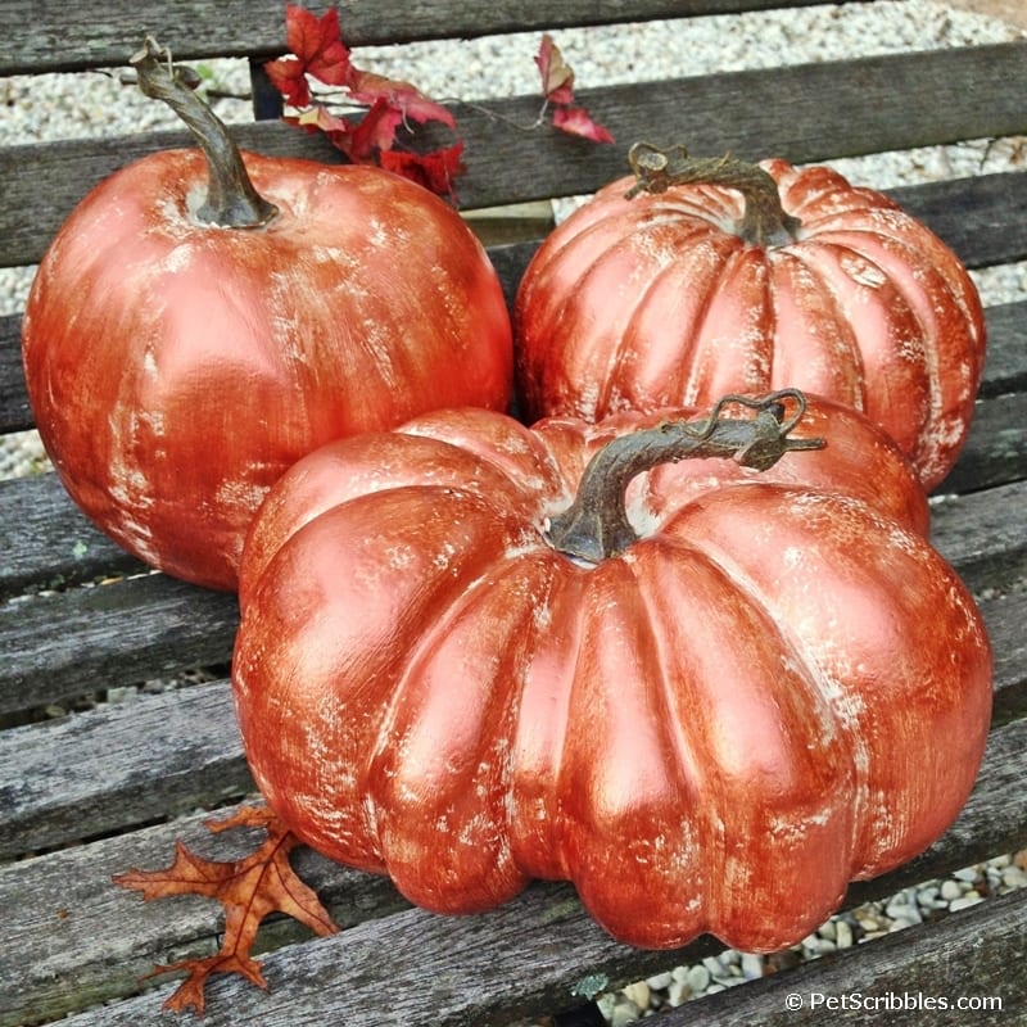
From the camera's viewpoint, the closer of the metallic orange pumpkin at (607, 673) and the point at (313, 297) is the metallic orange pumpkin at (607, 673).
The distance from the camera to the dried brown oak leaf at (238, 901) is 82.7 cm.
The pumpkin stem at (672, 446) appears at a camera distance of 75.0 cm.
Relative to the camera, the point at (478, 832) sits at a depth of 76.2 cm.
